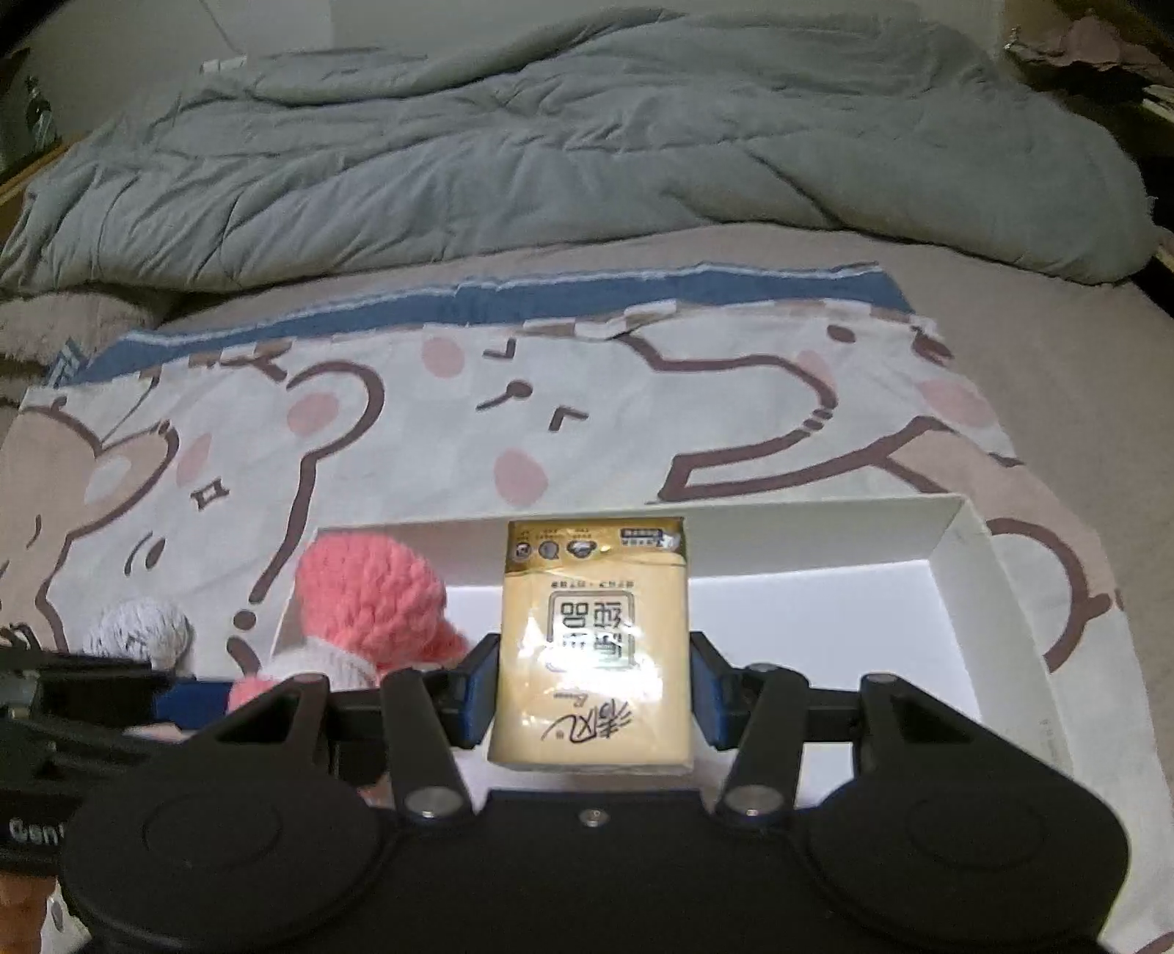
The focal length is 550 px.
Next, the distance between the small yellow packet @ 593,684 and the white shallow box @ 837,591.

roughly 174 millimeters

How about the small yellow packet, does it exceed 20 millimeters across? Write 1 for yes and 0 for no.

1

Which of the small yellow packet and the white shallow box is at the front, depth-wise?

the small yellow packet

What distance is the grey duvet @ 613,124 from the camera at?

roughly 489 millimeters

